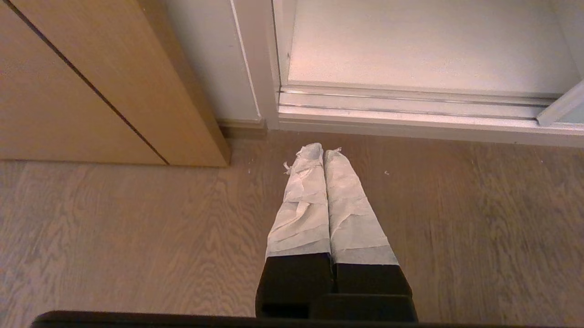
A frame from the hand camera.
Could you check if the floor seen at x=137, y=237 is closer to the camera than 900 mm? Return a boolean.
True

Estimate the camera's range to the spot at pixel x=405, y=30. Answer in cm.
87 cm.

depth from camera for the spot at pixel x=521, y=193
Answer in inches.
29 in.

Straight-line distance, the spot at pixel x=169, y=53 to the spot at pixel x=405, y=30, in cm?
72 cm.

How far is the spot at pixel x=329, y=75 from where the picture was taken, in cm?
81 cm.

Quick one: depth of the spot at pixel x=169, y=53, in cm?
41 cm.

